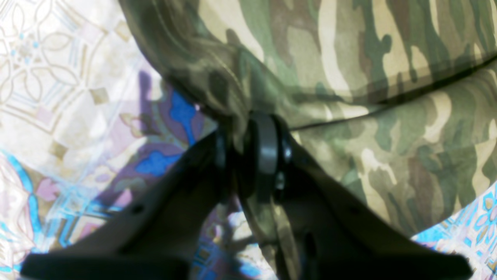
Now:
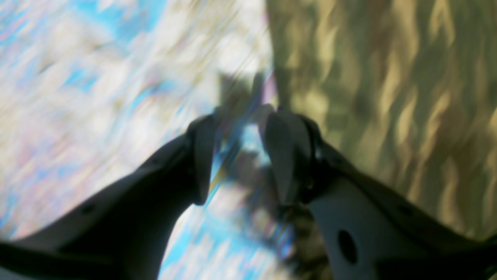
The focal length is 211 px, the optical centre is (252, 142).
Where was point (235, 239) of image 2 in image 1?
out of view
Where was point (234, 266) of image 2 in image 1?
out of view
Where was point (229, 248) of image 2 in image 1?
out of view
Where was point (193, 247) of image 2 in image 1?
out of view
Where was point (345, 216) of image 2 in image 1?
on the gripper
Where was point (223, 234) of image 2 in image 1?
out of view
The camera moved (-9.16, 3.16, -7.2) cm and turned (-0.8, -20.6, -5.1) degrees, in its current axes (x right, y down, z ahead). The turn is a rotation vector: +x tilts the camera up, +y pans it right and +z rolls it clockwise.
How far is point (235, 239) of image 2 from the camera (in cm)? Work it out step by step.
Match in image 1: out of view, so can't triangulate
Depth by eye ~ 19.9 cm
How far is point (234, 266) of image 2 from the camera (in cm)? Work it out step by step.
Match in image 1: out of view, so can't triangulate
Depth by eye ~ 20.8 cm
